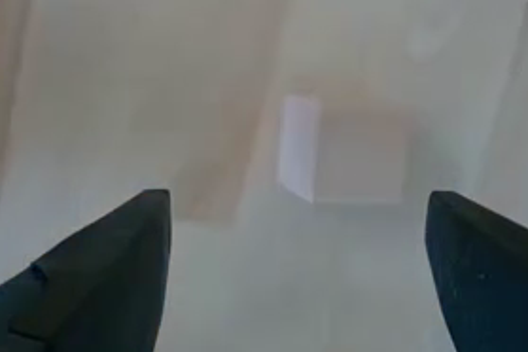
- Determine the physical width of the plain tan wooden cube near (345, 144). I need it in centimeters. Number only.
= 3.4
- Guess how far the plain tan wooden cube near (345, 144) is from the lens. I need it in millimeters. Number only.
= 210
